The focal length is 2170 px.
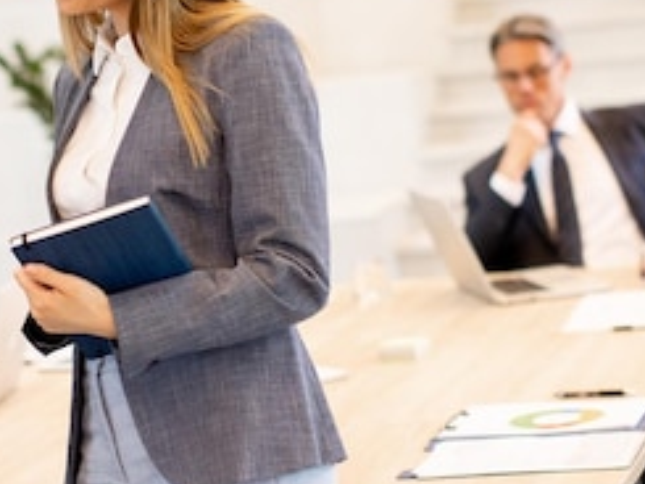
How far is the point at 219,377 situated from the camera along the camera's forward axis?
2531mm

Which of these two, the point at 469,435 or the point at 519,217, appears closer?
the point at 469,435

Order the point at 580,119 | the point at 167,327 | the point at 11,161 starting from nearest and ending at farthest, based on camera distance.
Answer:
the point at 167,327 < the point at 580,119 < the point at 11,161

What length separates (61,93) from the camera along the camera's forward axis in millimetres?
2763

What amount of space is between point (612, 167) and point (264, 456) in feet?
10.9

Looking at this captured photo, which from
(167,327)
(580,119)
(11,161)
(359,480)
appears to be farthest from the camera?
(11,161)

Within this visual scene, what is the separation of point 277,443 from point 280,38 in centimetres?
47

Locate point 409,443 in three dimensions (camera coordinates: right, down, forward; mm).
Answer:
(142, 332, 3616)

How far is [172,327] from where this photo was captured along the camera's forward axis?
2.45 metres

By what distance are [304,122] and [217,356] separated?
29cm

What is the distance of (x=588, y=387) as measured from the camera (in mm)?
3941

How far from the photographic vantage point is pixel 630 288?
5136 millimetres

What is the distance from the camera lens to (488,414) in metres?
3.77

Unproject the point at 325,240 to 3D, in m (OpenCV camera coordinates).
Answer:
(0.00, 0.00, 2.53)

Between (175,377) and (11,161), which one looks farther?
(11,161)

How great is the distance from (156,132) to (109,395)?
33cm

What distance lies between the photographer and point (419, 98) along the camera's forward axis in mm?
9861

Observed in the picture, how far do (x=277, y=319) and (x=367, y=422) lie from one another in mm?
1367

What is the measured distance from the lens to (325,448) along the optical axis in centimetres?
258

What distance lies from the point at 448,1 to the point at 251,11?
8.31 m

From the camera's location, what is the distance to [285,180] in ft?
8.13

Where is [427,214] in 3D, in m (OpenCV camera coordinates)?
(0.25, -0.07, 5.21)

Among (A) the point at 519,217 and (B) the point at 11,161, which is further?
(B) the point at 11,161
